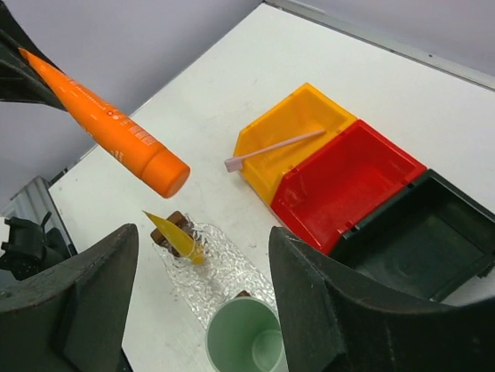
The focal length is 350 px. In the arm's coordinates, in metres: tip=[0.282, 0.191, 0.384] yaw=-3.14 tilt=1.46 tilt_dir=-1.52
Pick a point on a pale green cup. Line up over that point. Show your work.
Pale green cup: at (244, 343)
Spot straight below the gripper: (316, 358)
Gap right in the image ≈ -0.085 m
Gap up in the image ≈ 0.019 m
Image right, in the arm's axes = (cos(yaw), sin(yaw)) = (cos(-3.14), sin(-3.14)) = (-1.000, -0.002)
Image up, in the arm's axes = (-sin(yaw), cos(yaw)) = (0.002, -1.000)
Move = gap right × image right + gap up × image up = -0.085 × (-1.000, -0.002) + 0.019 × (0.002, -1.000) = (0.085, -0.019) m
Goal = tip + move = (0.282, 0.191) + (0.085, -0.019) = (0.367, 0.172) m
Length of the move = √(0.085² + (-0.019)²) = 0.087 m
Already lined up (within 0.02 m)? 0.087 ≥ 0.02, so no
